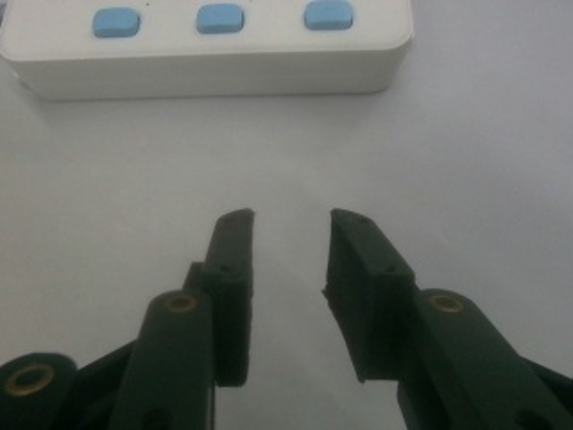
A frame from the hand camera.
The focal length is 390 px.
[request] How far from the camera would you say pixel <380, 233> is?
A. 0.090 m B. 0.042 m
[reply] A
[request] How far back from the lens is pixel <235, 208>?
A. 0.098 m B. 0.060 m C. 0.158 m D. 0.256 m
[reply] C
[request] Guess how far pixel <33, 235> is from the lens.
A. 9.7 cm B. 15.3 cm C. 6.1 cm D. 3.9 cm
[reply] B
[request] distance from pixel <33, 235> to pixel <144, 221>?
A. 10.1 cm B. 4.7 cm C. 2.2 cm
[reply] B
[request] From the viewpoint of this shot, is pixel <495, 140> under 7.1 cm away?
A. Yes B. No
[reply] B
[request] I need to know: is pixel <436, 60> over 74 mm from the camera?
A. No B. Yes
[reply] B
